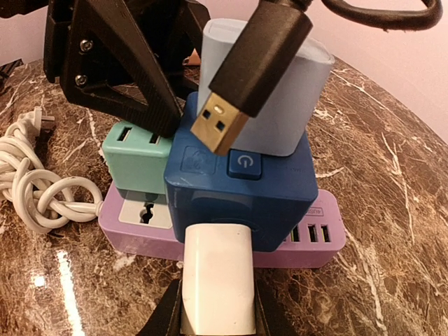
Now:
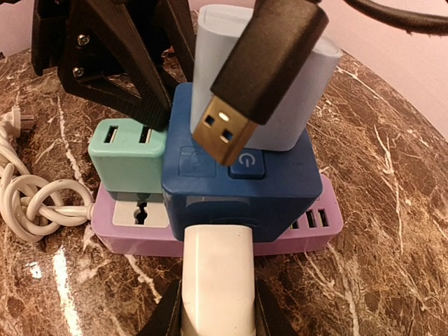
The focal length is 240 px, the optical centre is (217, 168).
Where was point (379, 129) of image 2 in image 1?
[386, 136]
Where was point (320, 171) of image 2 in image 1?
[334, 172]
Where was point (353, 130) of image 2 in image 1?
[363, 136]
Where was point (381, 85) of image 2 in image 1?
[386, 97]
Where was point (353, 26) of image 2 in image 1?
[359, 42]
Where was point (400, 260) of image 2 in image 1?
[413, 249]
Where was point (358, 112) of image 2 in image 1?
[366, 121]
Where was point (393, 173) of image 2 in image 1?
[400, 174]
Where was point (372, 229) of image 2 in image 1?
[385, 222]
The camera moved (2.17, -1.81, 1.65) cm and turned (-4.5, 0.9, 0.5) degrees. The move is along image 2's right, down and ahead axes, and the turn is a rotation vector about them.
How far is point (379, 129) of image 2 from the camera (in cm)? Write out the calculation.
Same point in image 1: (386, 136)
Lens distortion: too large to triangulate
Estimated depth ≈ 25.6 cm
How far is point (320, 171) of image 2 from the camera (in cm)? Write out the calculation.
Same point in image 1: (334, 172)
Lens distortion: too large to triangulate
Estimated depth ≈ 20.5 cm
